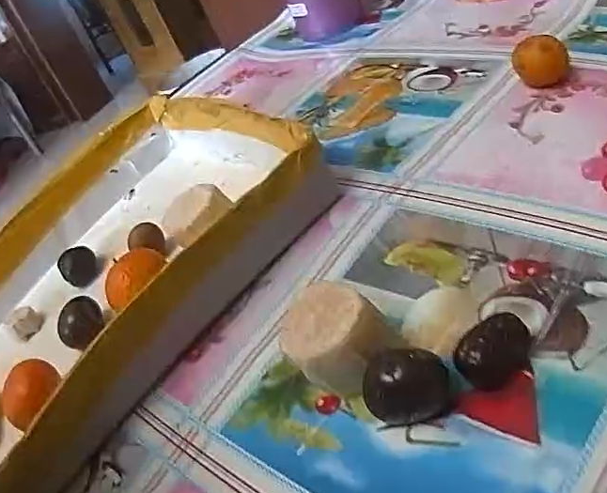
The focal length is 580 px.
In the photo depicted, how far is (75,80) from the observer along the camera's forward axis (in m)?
3.593

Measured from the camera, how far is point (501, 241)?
0.717 ft

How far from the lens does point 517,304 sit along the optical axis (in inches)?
7.60

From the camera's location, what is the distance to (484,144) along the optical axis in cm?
27.5

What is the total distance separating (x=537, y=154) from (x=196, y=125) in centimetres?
20.9

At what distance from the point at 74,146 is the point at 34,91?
2.472 ft

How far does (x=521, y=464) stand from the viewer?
15.0 cm

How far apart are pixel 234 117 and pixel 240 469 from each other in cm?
20.4

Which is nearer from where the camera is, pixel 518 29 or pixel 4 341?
pixel 4 341

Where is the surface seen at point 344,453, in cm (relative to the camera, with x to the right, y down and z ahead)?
(1.2, 6.7, 17.9)

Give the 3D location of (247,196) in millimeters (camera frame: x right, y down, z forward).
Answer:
(-24, -21, 246)

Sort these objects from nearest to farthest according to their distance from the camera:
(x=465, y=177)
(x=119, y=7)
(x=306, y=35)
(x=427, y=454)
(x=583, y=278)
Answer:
1. (x=427, y=454)
2. (x=583, y=278)
3. (x=465, y=177)
4. (x=306, y=35)
5. (x=119, y=7)

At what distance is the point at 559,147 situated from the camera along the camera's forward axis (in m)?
0.250

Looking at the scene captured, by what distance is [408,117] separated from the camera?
0.323 m

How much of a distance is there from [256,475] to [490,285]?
10.9 centimetres

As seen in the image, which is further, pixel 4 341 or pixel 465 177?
pixel 4 341

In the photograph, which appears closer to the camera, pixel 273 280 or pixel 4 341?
pixel 273 280

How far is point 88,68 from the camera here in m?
3.646

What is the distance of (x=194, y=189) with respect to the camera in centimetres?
29.5

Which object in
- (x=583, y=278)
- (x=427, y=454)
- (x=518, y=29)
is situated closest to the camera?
(x=427, y=454)

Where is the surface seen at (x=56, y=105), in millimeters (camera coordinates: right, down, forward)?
(-1729, -1024, 3684)

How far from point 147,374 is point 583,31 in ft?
1.100

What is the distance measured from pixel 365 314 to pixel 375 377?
2.0cm
